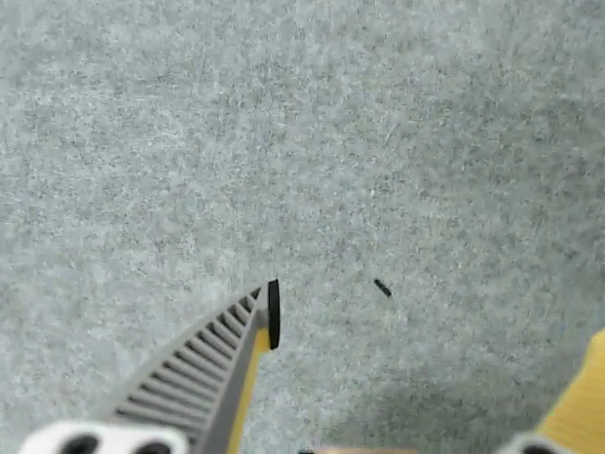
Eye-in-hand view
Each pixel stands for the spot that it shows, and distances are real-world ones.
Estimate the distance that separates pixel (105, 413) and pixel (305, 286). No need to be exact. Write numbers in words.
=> Eighteen centimetres
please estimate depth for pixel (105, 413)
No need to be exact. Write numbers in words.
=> Eight centimetres
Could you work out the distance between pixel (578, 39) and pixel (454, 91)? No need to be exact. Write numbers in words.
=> Seven centimetres
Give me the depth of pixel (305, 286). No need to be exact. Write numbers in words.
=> Twenty-six centimetres
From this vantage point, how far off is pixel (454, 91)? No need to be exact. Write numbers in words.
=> Twenty-five centimetres
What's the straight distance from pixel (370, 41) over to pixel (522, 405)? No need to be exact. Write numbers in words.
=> Twenty-three centimetres
